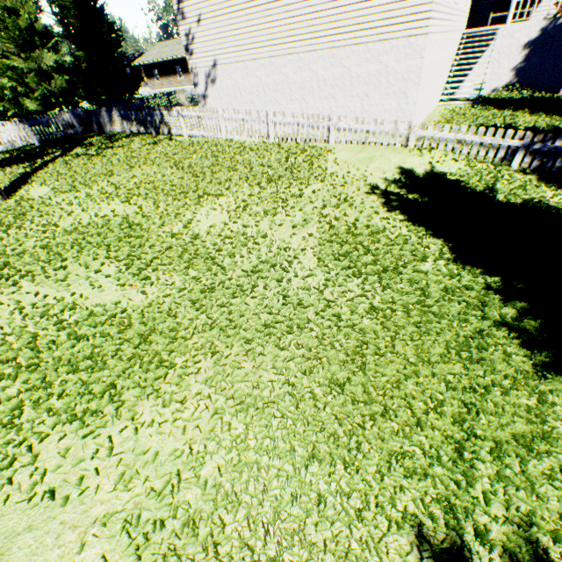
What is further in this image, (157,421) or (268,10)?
(268,10)

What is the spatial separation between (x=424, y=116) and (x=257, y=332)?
40.3 feet

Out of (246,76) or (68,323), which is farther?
(246,76)

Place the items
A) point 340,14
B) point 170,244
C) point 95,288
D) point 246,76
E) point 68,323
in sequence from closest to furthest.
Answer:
point 68,323 < point 95,288 < point 170,244 < point 340,14 < point 246,76

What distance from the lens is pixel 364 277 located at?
4.25 meters

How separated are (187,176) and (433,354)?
26.6 ft

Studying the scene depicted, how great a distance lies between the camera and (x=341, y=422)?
9.09 feet

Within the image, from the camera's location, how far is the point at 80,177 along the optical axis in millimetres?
9672

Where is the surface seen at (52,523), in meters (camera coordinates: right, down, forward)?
(-1.87, 1.98, 2.30)

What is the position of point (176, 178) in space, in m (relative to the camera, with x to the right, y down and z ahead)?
(-3.11, -3.05, 8.39)

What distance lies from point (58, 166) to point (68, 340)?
11.7 meters

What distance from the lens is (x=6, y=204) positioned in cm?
812

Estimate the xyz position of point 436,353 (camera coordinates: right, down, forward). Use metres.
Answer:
(1.88, 0.87, 3.39)

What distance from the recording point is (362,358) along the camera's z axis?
11.0 ft

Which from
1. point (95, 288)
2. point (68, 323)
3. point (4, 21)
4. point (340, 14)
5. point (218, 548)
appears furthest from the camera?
point (4, 21)

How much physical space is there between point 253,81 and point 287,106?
1.86 m

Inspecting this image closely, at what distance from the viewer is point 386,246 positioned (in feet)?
16.0

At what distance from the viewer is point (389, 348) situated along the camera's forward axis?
3.42m

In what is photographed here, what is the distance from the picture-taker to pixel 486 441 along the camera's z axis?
8.77 ft

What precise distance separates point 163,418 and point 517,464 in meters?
3.40

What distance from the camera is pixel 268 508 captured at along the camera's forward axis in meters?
2.30

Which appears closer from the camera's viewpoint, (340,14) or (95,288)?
(95,288)

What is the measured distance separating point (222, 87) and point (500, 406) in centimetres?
1500
